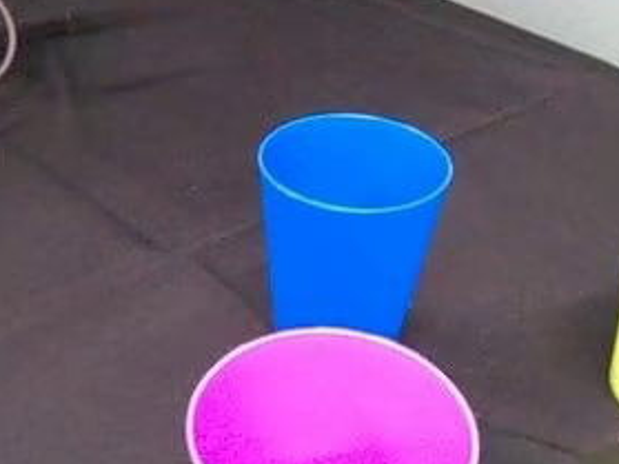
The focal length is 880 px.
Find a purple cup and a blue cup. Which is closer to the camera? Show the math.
Purple cup: pixel (333, 442), depth ≈ 23.6 cm
Blue cup: pixel (353, 183), depth ≈ 32.3 cm
Compare the depths: 23.6 < 32.3
Answer: purple cup
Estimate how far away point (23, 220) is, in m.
0.40
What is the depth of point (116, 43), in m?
0.56
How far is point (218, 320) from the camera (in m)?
0.35
